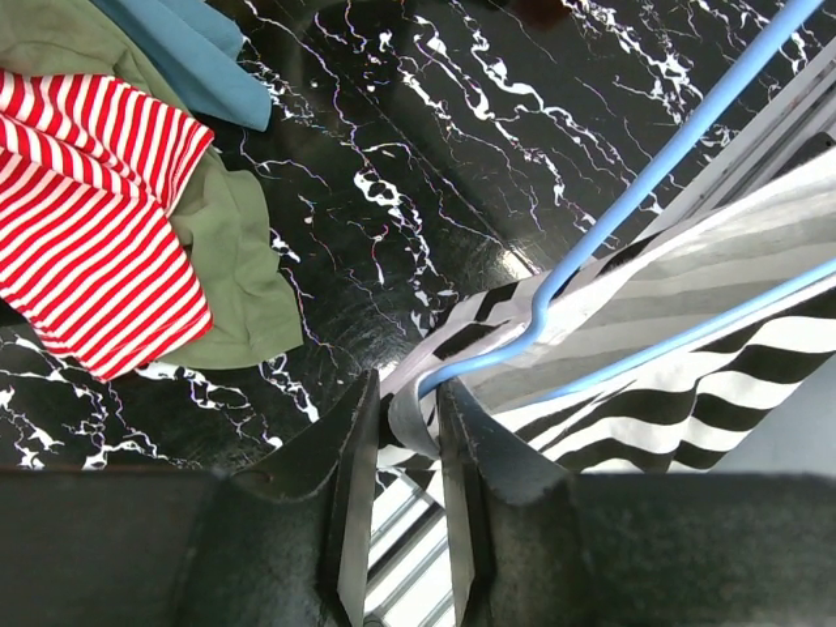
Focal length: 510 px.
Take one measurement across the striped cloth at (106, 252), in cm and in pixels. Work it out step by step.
Real size ≈ 19.6 cm
Opposite edges: (106, 76), (106, 379)
Size in the image = 379 − 76 = 303 px
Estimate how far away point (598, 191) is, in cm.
45.9
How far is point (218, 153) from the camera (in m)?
0.410
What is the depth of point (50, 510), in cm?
3.2
